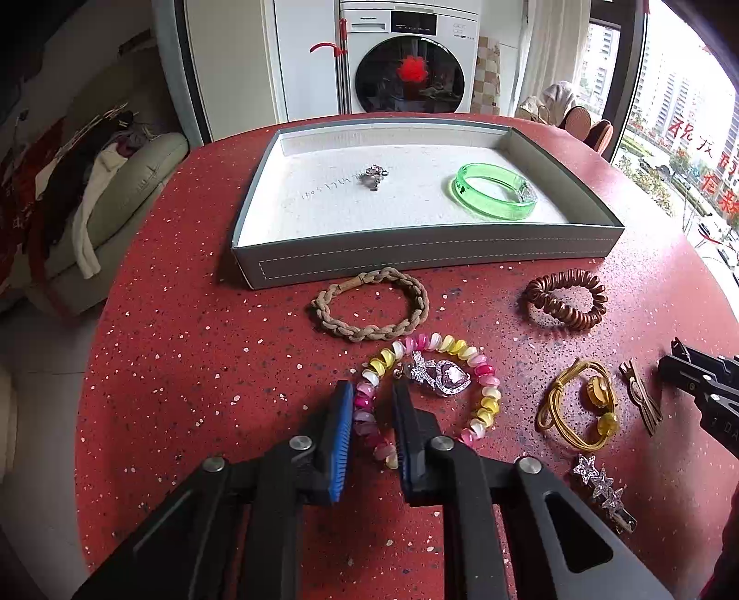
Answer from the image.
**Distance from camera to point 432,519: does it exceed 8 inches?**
No.

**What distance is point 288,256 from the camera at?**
5.8 inches.

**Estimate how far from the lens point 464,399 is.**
5.0 inches.

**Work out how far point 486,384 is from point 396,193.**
6.5 inches.

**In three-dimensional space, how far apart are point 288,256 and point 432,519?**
5.8 inches.

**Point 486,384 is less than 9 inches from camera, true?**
Yes.

